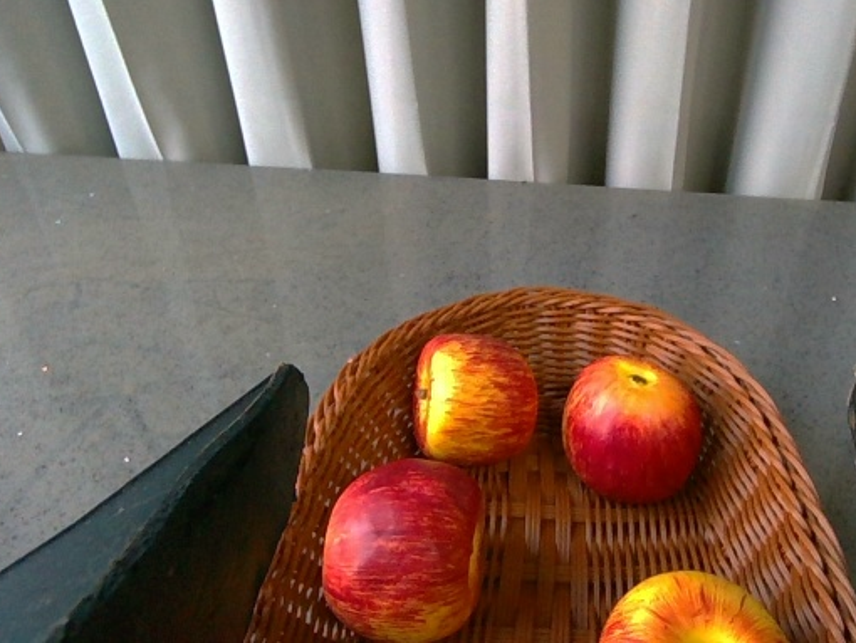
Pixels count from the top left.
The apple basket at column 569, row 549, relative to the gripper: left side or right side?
right
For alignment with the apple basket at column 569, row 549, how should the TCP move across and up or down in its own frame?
right: 2.0 centimeters; down: 22.0 centimeters
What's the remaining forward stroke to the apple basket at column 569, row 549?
roughly 13.1 centimeters
